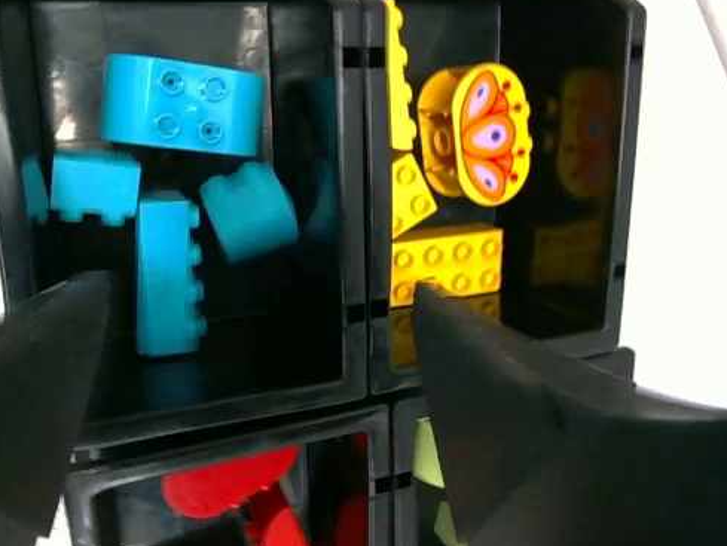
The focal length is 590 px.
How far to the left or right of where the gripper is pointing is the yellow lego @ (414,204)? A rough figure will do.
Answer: 3 in right
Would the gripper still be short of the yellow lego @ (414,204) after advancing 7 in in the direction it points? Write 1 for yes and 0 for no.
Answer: 0
